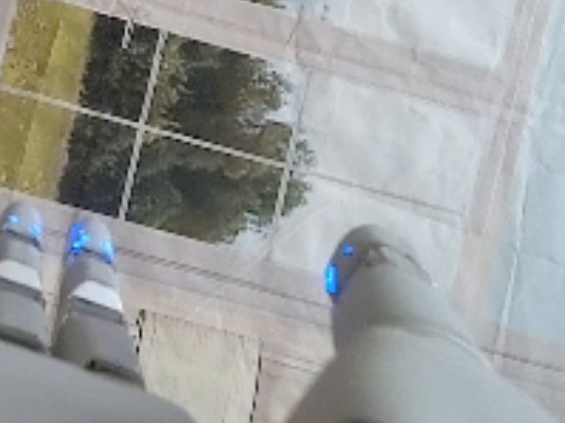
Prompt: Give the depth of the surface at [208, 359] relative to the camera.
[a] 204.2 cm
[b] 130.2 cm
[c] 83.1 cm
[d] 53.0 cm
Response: [d] 53.0 cm

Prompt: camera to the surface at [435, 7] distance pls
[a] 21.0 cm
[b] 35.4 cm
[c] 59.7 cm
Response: [c] 59.7 cm

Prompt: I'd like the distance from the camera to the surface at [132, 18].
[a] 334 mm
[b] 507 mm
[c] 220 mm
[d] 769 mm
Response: [b] 507 mm

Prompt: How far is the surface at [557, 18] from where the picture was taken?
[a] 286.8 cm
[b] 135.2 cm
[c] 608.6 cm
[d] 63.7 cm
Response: [d] 63.7 cm

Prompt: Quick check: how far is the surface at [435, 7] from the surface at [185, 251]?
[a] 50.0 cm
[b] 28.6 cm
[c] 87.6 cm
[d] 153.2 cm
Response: [b] 28.6 cm

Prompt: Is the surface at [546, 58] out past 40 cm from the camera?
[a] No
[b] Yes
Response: [b] Yes

